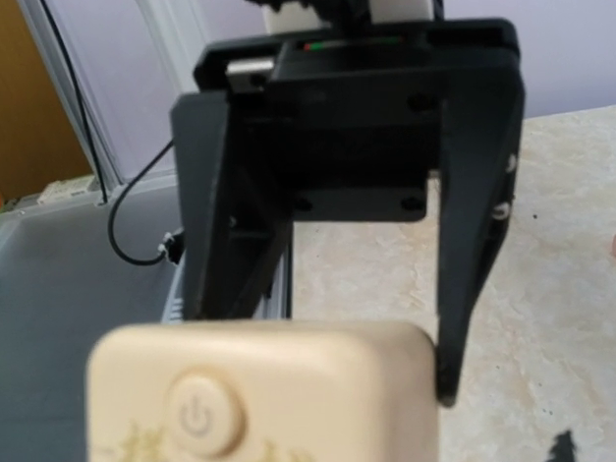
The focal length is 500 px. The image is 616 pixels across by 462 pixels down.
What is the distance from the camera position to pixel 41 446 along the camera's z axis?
40.5 centimetres

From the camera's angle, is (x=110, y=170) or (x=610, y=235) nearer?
(x=610, y=235)

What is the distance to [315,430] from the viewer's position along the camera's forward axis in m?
0.066

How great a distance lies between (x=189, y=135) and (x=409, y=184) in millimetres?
73

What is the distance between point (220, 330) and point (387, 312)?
39.6 cm

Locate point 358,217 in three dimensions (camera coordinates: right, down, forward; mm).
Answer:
(18, -5, 180)

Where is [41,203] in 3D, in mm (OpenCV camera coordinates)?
(-450, -46, 786)

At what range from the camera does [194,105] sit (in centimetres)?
13.9

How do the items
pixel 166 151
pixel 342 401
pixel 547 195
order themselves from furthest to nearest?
1. pixel 166 151
2. pixel 547 195
3. pixel 342 401

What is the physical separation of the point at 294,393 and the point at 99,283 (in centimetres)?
58.0

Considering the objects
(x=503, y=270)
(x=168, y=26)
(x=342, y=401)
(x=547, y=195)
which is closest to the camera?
(x=342, y=401)

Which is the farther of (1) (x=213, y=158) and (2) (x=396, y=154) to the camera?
(2) (x=396, y=154)

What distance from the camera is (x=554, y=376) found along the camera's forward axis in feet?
1.190

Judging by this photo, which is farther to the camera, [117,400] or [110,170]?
[110,170]

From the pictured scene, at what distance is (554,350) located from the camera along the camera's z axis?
15.03 inches

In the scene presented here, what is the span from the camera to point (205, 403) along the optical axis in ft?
0.232

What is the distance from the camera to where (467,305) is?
105 millimetres

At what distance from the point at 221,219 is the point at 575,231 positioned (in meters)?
0.467

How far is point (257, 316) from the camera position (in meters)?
0.484

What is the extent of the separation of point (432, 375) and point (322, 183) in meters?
0.088

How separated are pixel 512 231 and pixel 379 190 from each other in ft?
1.292

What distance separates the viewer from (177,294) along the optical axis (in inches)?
21.27

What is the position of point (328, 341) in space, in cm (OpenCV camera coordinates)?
(0.3, 1.5, 6.9)
